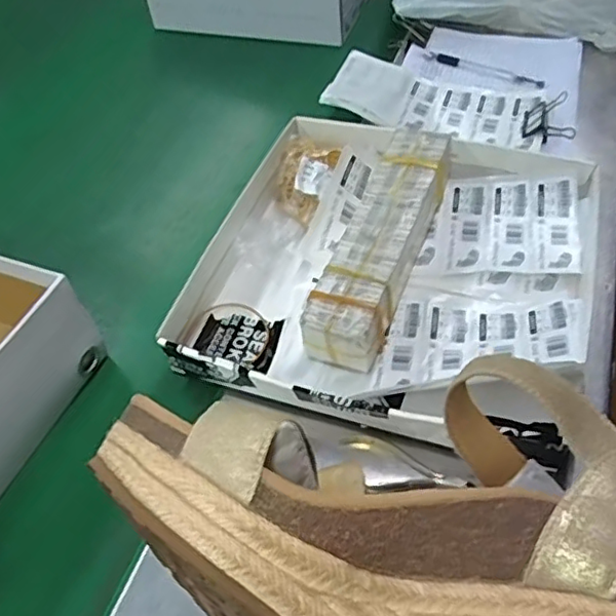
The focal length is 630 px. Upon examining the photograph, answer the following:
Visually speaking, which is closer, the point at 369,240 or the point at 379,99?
the point at 369,240

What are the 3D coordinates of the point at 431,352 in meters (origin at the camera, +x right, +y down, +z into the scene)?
(0.103, 0.037, 0.521)

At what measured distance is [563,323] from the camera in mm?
497

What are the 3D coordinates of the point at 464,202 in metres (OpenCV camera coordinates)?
(0.157, -0.105, 0.627)

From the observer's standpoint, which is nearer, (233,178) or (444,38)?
(233,178)

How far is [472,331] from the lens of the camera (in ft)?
1.751

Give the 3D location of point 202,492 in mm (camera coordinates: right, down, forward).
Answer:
(-36, 63, 217)

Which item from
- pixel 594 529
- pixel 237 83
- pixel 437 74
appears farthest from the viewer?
pixel 237 83

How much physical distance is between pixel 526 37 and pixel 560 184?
1.096 ft

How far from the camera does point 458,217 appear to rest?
24.32 inches

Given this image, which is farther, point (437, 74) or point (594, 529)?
point (437, 74)

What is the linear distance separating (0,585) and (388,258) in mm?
377

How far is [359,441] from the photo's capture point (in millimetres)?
479

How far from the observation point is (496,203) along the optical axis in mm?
618

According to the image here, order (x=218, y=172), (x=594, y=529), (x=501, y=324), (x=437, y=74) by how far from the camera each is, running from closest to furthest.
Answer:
(x=594, y=529)
(x=501, y=324)
(x=218, y=172)
(x=437, y=74)

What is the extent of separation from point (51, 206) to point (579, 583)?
0.650 meters

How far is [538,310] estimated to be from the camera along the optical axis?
53.0 centimetres

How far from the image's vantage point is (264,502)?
8.36 inches

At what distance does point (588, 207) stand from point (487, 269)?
0.125 meters

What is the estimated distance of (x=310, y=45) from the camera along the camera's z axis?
0.898 m

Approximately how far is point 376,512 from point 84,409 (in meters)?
0.391

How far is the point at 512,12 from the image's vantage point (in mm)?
837

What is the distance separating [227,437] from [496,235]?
1.449ft
